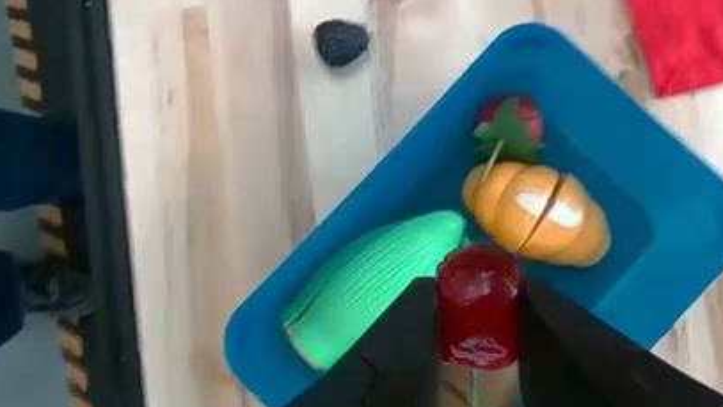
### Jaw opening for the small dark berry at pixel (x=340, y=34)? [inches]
approx. 1.0 inches

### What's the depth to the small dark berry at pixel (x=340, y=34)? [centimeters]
approx. 27.9 centimeters

